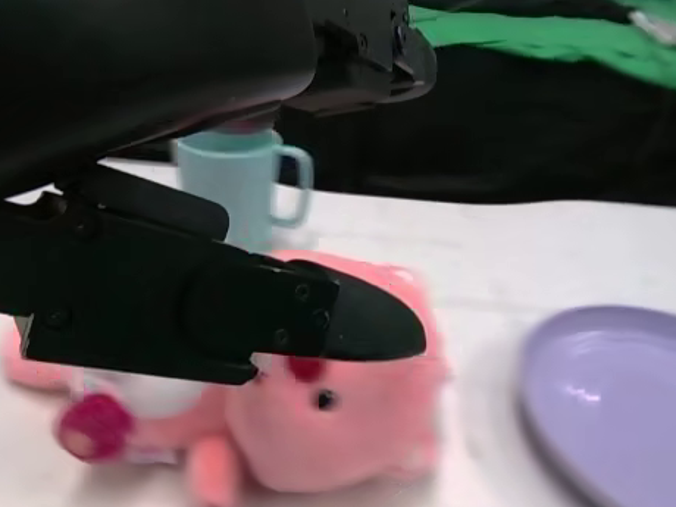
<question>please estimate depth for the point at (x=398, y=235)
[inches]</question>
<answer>22.2</answer>
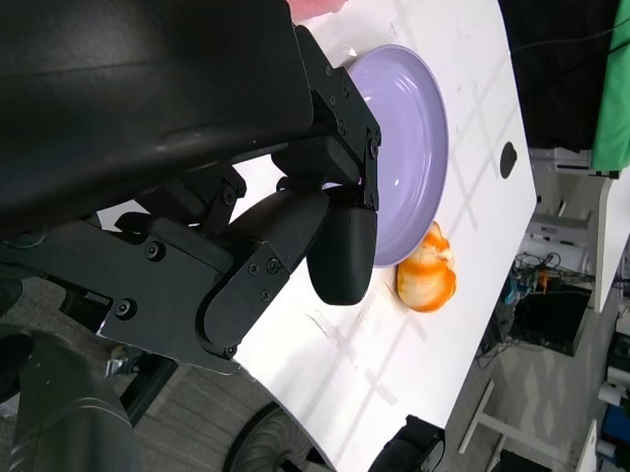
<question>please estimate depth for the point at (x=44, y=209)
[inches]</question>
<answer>2.3</answer>
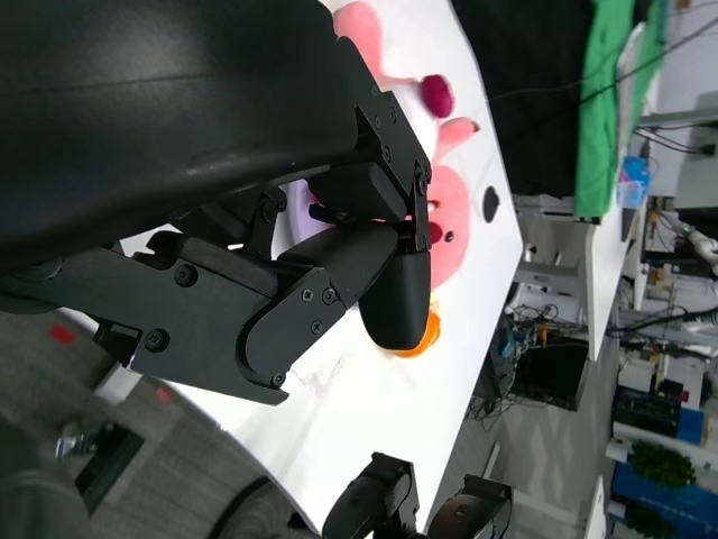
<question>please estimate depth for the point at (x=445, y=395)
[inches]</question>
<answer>27.0</answer>
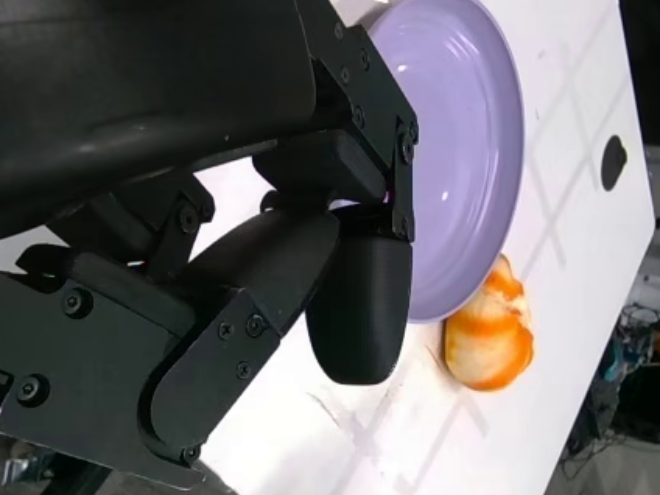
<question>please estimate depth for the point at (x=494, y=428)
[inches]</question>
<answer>22.7</answer>
